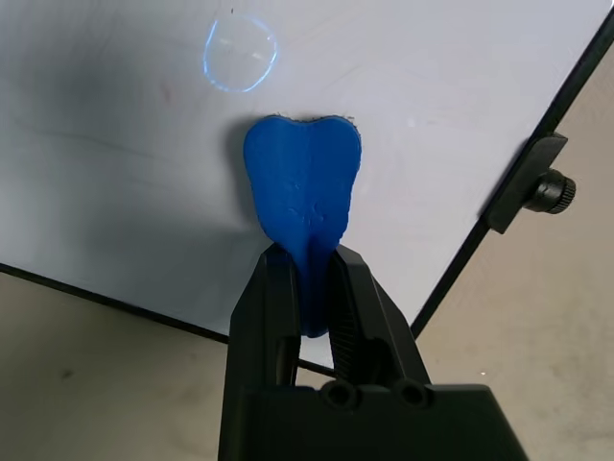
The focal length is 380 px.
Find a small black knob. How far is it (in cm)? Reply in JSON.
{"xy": [553, 196], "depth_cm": 14.0}
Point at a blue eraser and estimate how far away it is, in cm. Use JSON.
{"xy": [301, 163], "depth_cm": 11.1}
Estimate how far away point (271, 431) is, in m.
0.060
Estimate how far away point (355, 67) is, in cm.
12.4
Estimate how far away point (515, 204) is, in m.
0.144
